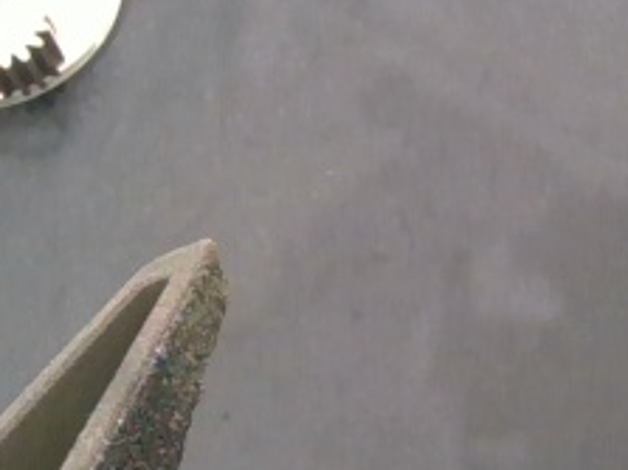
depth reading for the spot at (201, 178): 0.437 m
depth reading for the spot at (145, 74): 0.457 m
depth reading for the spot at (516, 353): 0.399 m
